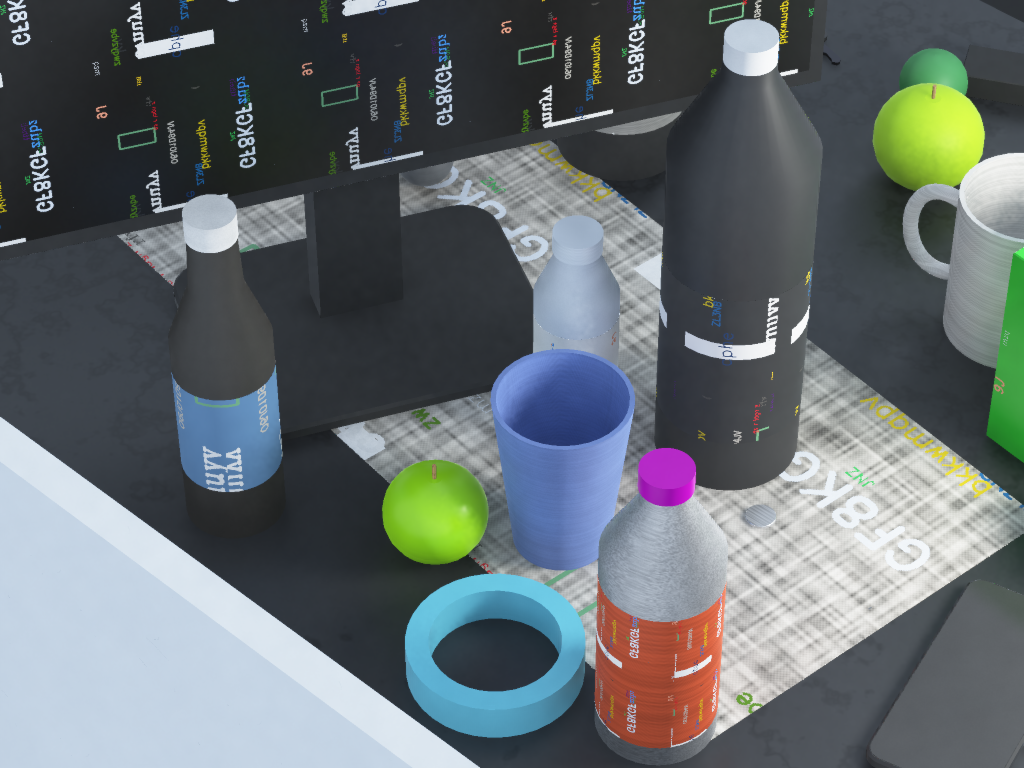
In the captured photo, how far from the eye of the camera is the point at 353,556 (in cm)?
183.2

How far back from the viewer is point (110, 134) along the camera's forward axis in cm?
179.9

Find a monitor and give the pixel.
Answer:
(342, 140)

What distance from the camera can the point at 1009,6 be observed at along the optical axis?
11.363ft

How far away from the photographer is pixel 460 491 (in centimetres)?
179.5

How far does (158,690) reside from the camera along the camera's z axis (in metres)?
1.496

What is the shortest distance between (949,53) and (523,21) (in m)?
0.392

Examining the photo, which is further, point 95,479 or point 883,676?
point 95,479

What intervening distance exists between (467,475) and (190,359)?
0.590ft

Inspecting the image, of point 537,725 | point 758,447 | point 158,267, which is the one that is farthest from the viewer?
point 158,267

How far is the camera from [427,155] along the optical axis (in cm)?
189.1

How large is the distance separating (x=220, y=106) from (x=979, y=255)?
473 millimetres

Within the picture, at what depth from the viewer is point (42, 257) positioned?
6.642 ft

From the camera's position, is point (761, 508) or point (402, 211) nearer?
point (761, 508)

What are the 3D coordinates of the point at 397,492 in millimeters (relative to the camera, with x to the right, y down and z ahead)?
(-67, 63, 1800)

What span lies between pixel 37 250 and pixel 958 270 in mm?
567

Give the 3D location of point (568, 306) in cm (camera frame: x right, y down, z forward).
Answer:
(3.3, -4.6, 181.9)

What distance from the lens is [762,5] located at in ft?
6.228
